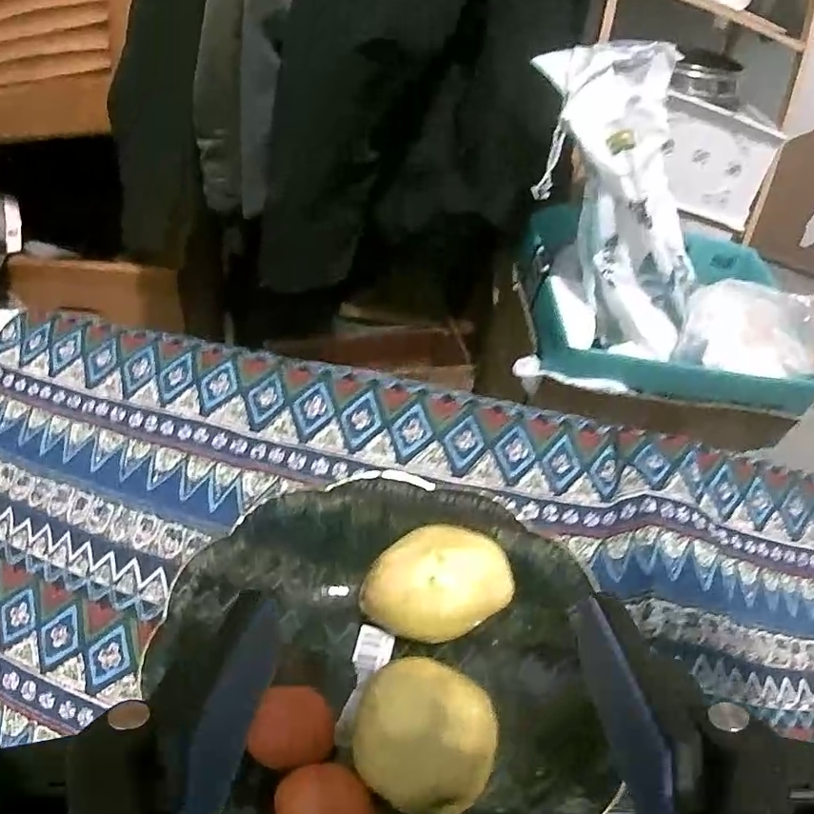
Measured side to side, is the yellow fruit near (x=437, y=581) larger than 2 inches?
Yes.
the depth at the yellow fruit near (x=437, y=581) in inches?
11.2 inches.
